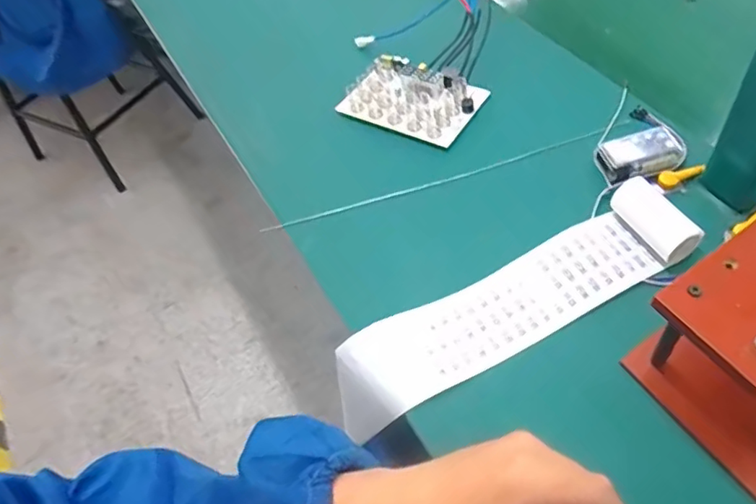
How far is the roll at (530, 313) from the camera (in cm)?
41.9
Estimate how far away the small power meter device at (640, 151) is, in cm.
49.5
